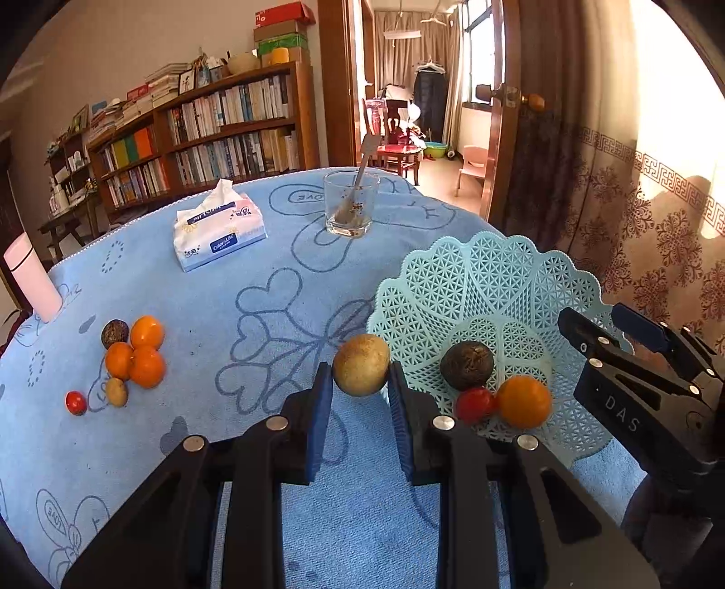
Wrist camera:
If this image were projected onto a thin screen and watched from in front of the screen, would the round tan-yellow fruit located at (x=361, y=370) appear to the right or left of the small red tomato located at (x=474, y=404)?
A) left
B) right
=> A)
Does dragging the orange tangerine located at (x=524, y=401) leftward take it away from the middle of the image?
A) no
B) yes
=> A)
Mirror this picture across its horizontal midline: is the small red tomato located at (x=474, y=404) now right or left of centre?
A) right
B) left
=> A)
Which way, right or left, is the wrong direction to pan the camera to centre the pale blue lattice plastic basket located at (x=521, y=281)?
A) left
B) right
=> A)
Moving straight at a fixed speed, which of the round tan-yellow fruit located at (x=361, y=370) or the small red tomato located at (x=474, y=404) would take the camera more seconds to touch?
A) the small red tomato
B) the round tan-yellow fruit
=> A)
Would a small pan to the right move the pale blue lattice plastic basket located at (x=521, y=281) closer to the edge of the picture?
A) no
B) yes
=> A)
